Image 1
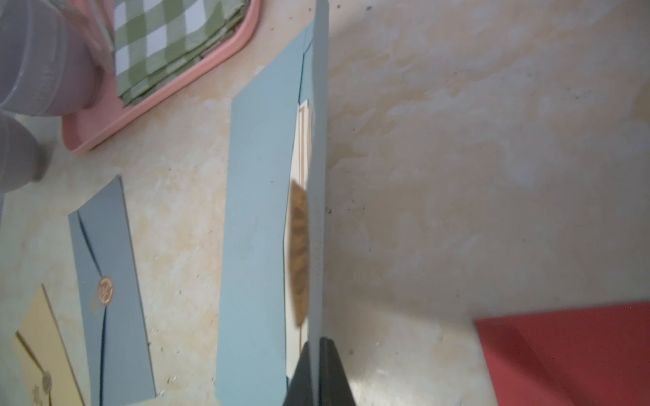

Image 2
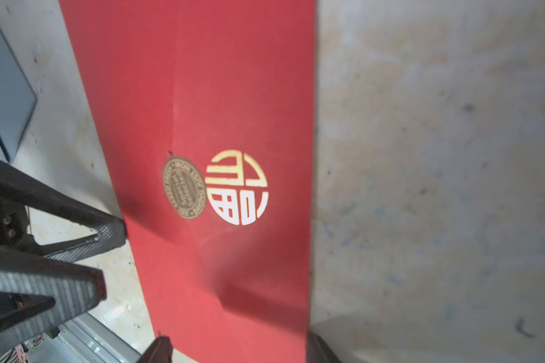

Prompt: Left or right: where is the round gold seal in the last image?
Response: left

